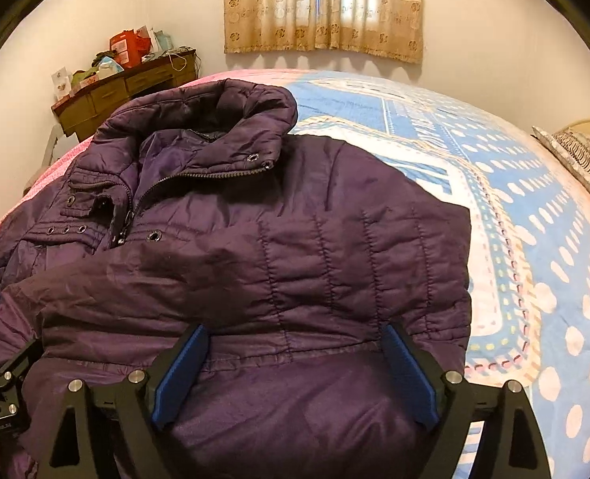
### What depth would a depth sensor at the camera report for the surface at [419, 293] in centimeters? Leave out the unit.
9.6

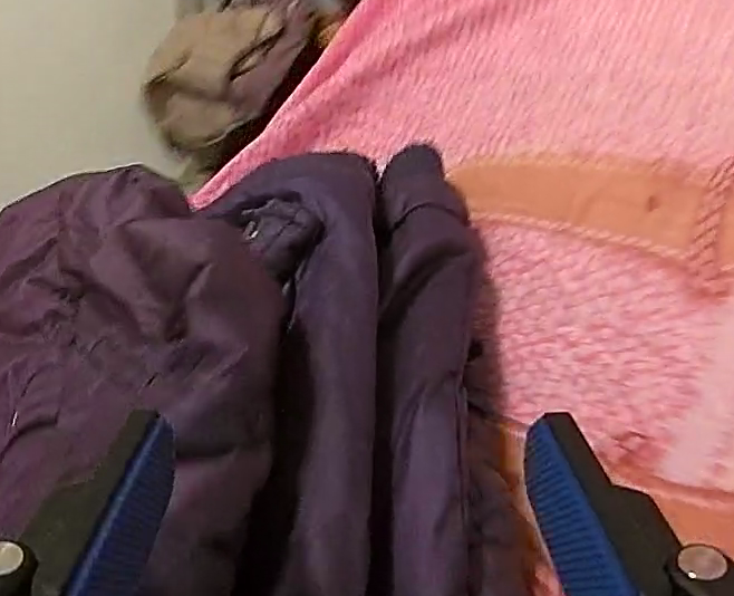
### What depth would a depth sensor at the camera report for the surface at [74, 580] in centimeters? Leave out the unit.
7.4

